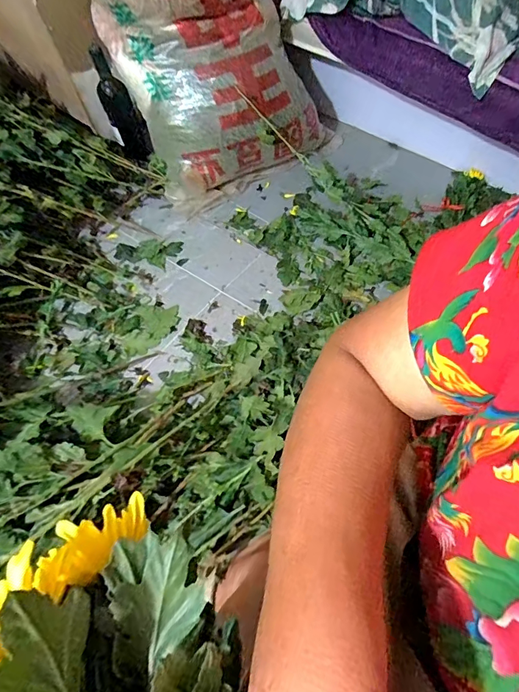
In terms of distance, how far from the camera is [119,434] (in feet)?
2.650

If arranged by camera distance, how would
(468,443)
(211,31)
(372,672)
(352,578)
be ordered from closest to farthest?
(372,672), (352,578), (468,443), (211,31)

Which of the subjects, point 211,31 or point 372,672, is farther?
point 211,31

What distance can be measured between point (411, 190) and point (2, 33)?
43.18 inches

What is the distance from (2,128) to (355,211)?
780mm

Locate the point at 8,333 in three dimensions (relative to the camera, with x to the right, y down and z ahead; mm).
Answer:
(-471, -36, 887)

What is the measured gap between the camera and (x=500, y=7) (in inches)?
24.31

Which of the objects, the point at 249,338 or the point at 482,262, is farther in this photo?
the point at 249,338

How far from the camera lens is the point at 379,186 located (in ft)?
3.244

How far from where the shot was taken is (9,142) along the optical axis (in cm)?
90.7

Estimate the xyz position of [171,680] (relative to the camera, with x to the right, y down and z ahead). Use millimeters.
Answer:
(-32, 131, 194)

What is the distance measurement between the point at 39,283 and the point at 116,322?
0.163 meters

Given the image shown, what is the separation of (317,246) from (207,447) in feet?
1.624

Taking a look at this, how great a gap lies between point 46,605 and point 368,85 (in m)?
1.167

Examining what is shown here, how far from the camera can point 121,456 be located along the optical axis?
2.227 feet

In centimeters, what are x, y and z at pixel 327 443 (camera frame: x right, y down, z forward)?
(4.4, 5.7, 25.7)

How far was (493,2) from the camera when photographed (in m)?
0.612

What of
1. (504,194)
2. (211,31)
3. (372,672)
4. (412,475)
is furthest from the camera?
(504,194)

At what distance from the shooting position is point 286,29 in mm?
900

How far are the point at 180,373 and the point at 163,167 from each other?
1.746 ft

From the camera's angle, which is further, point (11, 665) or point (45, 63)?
point (45, 63)

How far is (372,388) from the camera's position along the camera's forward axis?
28.2 cm

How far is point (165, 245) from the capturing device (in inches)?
39.31
